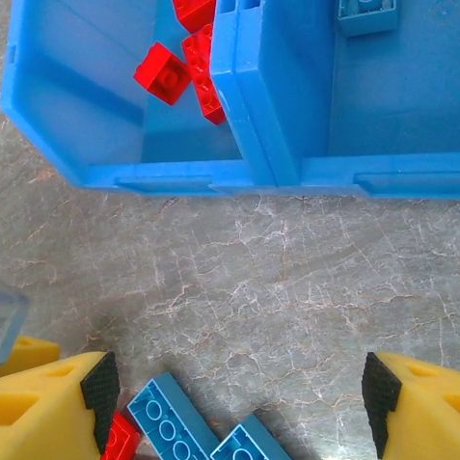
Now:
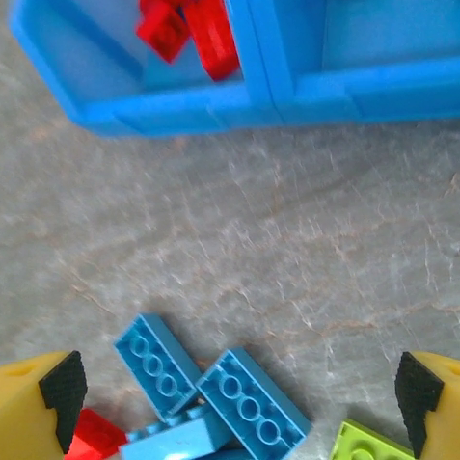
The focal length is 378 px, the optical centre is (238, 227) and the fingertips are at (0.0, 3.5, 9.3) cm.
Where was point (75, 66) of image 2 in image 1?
[70, 130]
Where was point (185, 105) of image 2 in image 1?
[187, 179]
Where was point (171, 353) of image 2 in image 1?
[184, 420]
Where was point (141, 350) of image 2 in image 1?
[154, 414]
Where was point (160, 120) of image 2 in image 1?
[163, 185]
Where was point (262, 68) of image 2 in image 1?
[264, 157]
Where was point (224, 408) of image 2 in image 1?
out of view
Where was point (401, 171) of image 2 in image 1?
[415, 242]
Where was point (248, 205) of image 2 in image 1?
[256, 268]
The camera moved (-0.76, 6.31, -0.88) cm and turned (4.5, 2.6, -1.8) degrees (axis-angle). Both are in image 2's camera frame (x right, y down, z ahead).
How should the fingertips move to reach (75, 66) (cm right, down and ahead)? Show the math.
Match in image 1: (70, 130)
Lens distortion: small
With the camera's turn undone = (70, 130) rotated by (-4.5, -2.6, 1.8) degrees = (55, 154)
Parallax in y = 154 − 66 = 88 px
Pixels from centre = 154 − 227 = -73 px
Depth = (focal length × move down − pixels from centre × move ahead) ÷ parallax = (378 × 6.31 − (-73) × (-0.88)) ÷ 88 = (2385.18 − 64.24) ÷ 88 = 2320.94 ÷ 88 = 26.4 cm
Right of the camera = (x − centre x) × depth ÷ focal length = (75 − 238) × 26.4 ÷ 378 = -11.4 cm
Down from the camera = (y − centre y) × depth ÷ focal length = (66 − 227) × 26.4 ÷ 378 = -11.2 cm
Offset = (right, down, depth) − fingertips = (-11.4, -11.2, 26.4) − (0.0, 3.5, 9.3) = (-11.4, -14.7, 17.1) cm
Between the fingers? no
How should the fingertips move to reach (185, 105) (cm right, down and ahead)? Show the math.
Match in image 1: (187, 179)
Lens distortion: small
With the camera's turn undone = (187, 179) rotated by (-4.5, -2.6, 1.8) degrees = (171, 207)
Parallax in y = 207 − 105 = 102 px
Pixels from centre = 207 − 227 = -20 px
Depth = (focal length × move down − pixels from centre × move ahead) ÷ parallax = (378 × 6.31 − (-20) × (-0.88)) ÷ 102 = (2385.18 − 17.6) ÷ 102 = 2367.58 ÷ 102 = 23.2 cm
Right of the camera = (x − centre x) × depth ÷ focal length = (185 − 238) × 23.2 ÷ 378 = -3.3 cm
Down from the camera = (y − centre y) × depth ÷ focal length = (105 − 227) × 23.2 ÷ 378 = -7.5 cm
Offset = (right, down, depth) − fingertips = (-3.3, -7.5, 23.2) − (0.0, 3.5, 9.3) = (-3.3, -11.0, 13.9) cm
Between the fingers? no
